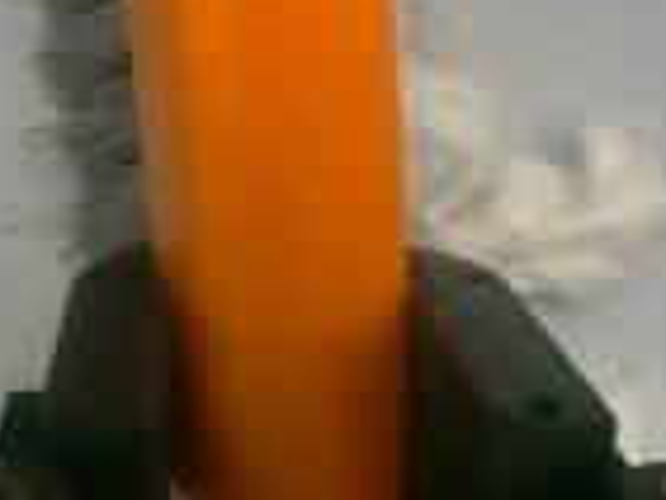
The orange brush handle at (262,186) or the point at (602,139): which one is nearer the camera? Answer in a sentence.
The orange brush handle at (262,186) and the point at (602,139) differ in depth, and the closer of them is the orange brush handle at (262,186).
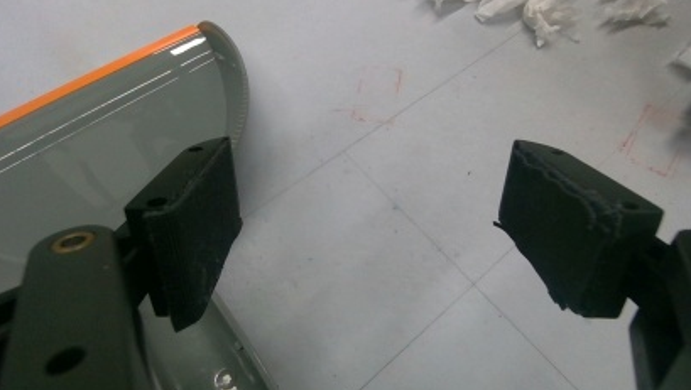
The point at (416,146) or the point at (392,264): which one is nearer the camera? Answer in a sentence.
The point at (416,146) and the point at (392,264) differ in depth, and the closer of them is the point at (392,264).
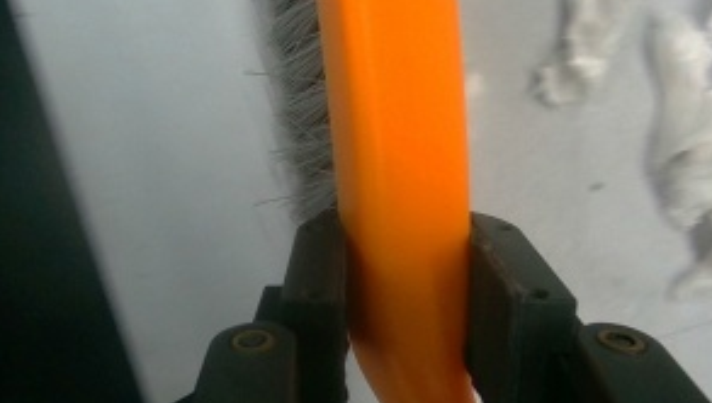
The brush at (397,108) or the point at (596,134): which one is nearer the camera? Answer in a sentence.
The brush at (397,108) and the point at (596,134) differ in depth, and the closer of them is the brush at (397,108).
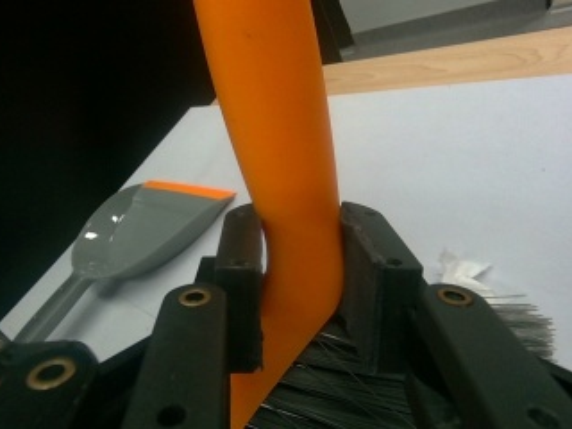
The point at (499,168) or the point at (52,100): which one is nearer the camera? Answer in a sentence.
The point at (499,168) and the point at (52,100) differ in depth, and the closer of them is the point at (499,168).
